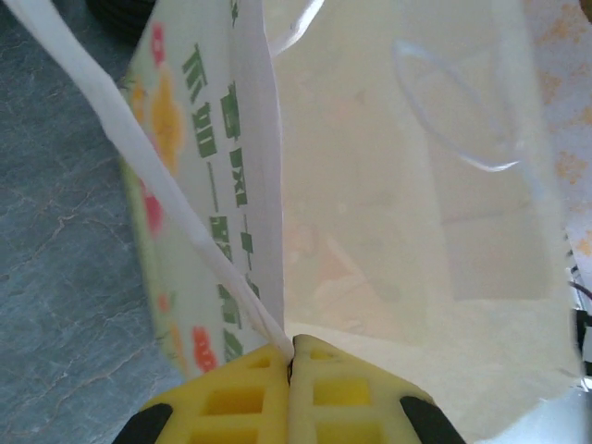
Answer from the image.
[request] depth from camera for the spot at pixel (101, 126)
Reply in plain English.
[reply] About 316 mm.
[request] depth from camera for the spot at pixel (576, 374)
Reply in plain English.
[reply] About 356 mm.
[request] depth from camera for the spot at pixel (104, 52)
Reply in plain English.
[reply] About 325 mm.
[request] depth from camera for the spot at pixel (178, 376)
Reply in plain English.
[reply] About 320 mm.
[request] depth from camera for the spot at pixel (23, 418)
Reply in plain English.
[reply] About 268 mm.
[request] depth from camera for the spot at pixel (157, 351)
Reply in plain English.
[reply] About 315 mm.
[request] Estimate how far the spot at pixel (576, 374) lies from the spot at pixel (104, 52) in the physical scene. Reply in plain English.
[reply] Approximately 543 mm.
